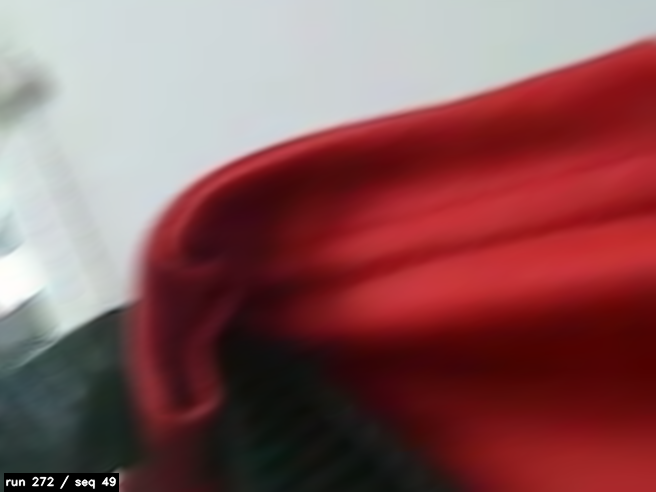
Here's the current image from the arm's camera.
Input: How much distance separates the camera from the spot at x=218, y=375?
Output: 12.4 cm.
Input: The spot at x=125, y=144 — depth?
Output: 66.1 cm.
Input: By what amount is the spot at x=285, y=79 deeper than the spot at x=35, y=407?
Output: 50.2 cm.
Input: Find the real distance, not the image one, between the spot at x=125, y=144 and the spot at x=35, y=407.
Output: 56.5 cm.
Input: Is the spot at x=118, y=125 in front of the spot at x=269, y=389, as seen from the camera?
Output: Nope.
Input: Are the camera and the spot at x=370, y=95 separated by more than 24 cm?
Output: Yep.
